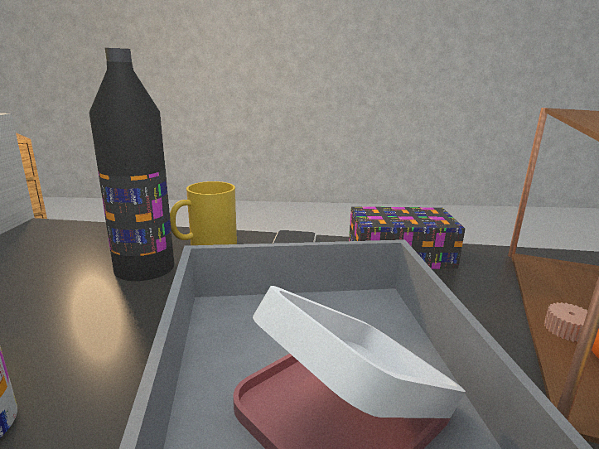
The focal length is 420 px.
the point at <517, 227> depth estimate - 70.4 cm.
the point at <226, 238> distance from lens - 71.5 cm.
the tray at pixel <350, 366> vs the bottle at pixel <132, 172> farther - The bottle.
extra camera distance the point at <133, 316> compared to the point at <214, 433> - 16.8 cm.
